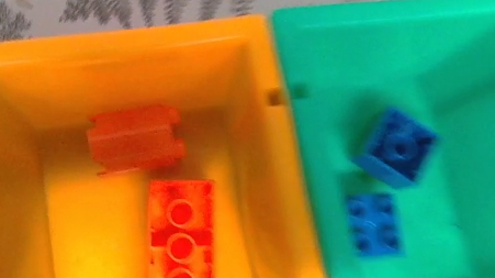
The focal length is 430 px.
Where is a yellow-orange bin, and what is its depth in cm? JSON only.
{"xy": [52, 238], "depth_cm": 21.2}
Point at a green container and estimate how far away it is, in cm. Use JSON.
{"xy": [462, 60], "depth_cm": 21.5}
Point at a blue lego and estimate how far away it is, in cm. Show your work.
Location: (396, 151)
Edge pixels: (380, 179), (416, 122)
Size in the image = √((416 − 380)² + (179 − 122)²) = 67 px
True size ≈ 3.5 cm
Depth = focal length × true size ÷ size in the image = 430 × 3.5 ÷ 67 = 22.5 cm
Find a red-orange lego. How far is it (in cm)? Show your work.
Location: (181, 211)
Edge pixels: (149, 249), (212, 249)
Size in the image = 212 − 149 = 63 px
True size ≈ 2.9 cm
Depth = focal length × true size ÷ size in the image = 430 × 2.9 ÷ 63 = 19.8 cm
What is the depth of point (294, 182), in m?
0.156
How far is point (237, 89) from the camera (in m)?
0.189
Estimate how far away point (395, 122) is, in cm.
22.2
